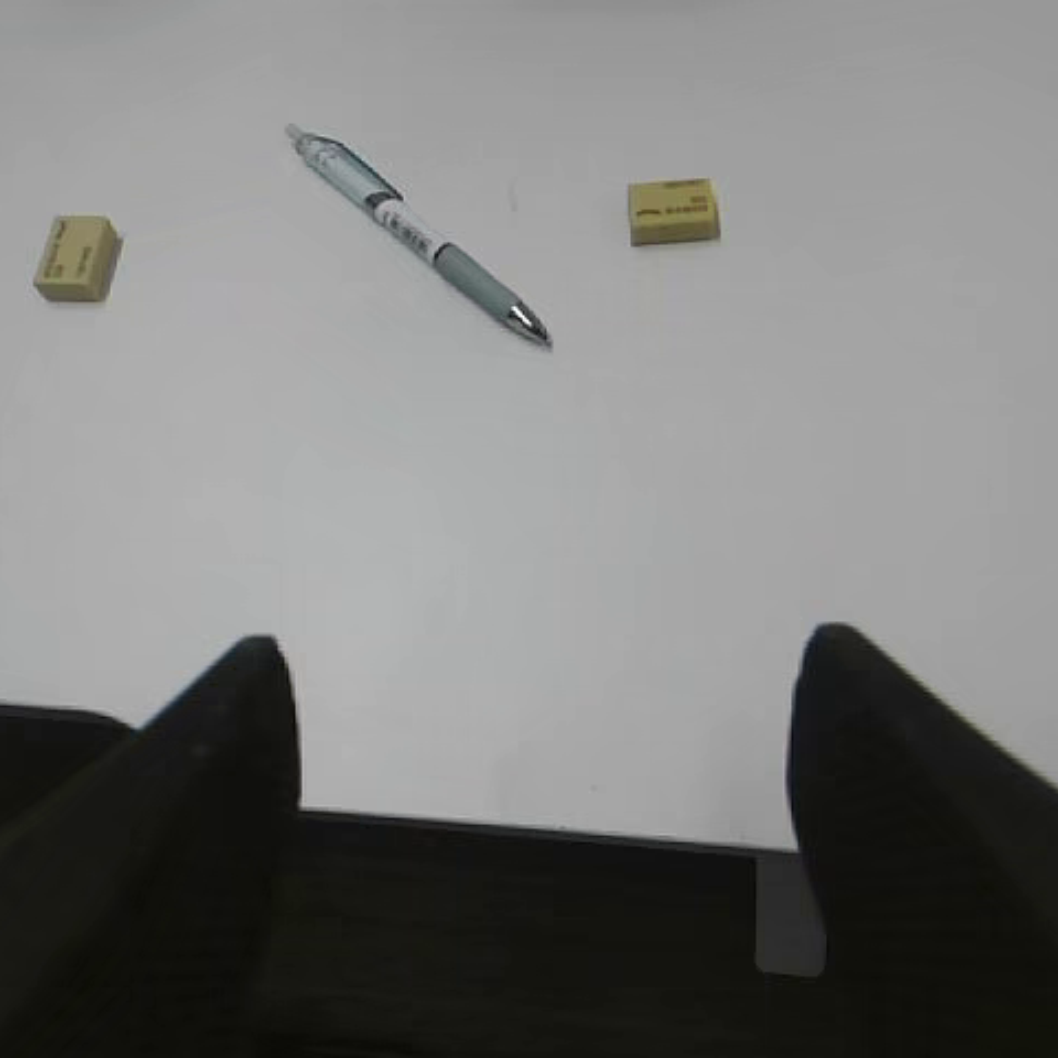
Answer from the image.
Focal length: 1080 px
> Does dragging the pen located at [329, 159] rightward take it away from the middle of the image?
No
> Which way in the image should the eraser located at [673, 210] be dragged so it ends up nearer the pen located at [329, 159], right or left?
Left
